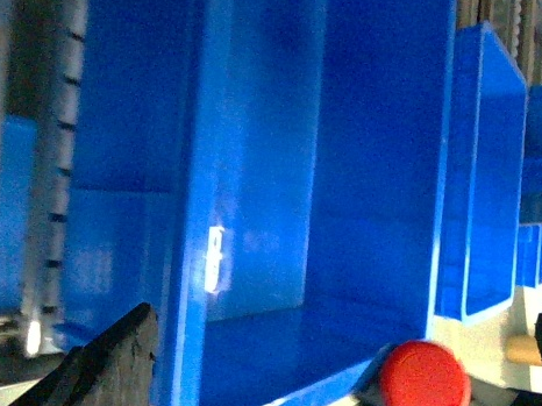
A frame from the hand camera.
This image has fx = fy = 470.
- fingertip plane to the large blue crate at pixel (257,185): 38.1 centimetres
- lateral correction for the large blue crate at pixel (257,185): Left
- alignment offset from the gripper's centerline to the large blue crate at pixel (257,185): Left 5.1 centimetres, down 15.8 centimetres
